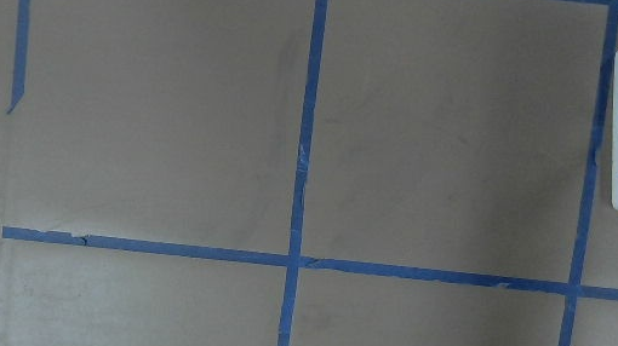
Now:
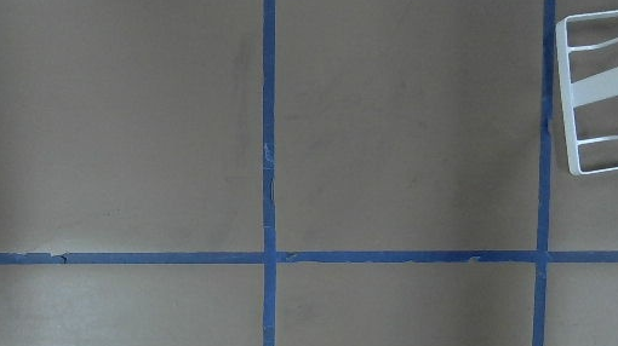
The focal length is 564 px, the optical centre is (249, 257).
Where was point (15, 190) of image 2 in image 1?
[42, 166]
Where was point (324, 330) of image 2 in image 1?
[340, 342]
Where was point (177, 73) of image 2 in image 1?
[219, 63]
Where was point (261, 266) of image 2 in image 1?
[283, 269]
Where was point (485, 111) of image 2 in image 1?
[531, 135]
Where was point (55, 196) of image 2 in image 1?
[82, 176]
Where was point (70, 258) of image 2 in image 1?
[91, 241]
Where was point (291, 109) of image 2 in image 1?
[331, 112]
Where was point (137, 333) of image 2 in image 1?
[150, 323]
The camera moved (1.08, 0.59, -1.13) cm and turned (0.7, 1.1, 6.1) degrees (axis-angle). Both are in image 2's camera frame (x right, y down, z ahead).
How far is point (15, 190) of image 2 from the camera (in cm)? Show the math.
In image 1: (42, 166)
Lens distortion: small
Corrected for the turn = (42, 166) rotated by (-0.7, -1.1, -6.1) degrees = (22, 196)
Parallax in x = 22 - 15 = 7 px, too small to triangulate
Estimated depth ~ 48.6 cm
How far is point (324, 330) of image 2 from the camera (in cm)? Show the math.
In image 1: (340, 342)
Lens distortion: small
Corrected for the turn = (340, 342) rotated by (-0.7, -1.1, -6.1) degrees = (338, 339)
Parallax in x = 338 - 324 = 14 px
Pixels from centre = 338 - 249 = 89 px
Depth = (focal length * move right - pixels from centre * move ahead) / parallax = (564 * 1.08 - 89 * (-1.13)) / 14 = (609.12 - (-100.57)) / 14 = 709.69 / 14 = 50.7 cm
